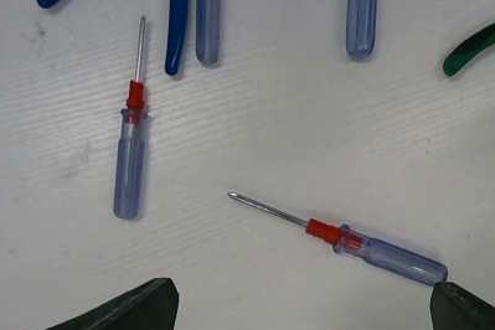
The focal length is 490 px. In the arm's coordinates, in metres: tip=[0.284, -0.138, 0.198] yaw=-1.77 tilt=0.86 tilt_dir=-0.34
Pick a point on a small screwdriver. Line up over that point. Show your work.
Small screwdriver: at (132, 140)
Spot straight below the gripper: (272, 253)
Error right in the picture ≈ -0.088 m
Error up in the picture ≈ 0.071 m
Picture right, in the arm's axes = (cos(yaw), sin(yaw)) = (cos(-1.77), sin(-1.77)) = (-0.198, -0.980)
Picture up, in the arm's axes = (-sin(yaw), cos(yaw)) = (0.980, -0.198)
Move = error right · picture right + error up · picture up = -0.088 · (-0.198, -0.980) + 0.071 · (0.980, -0.198) = (0.087, 0.072) m
Goal = tip + move = (0.284, -0.138) + (0.087, 0.072) = (0.371, -0.066) m
Distance to move = √(0.087² + 0.072²) = 0.113 m
Lined up already (within 0.02 m)? 0.113 ≥ 0.02, so no
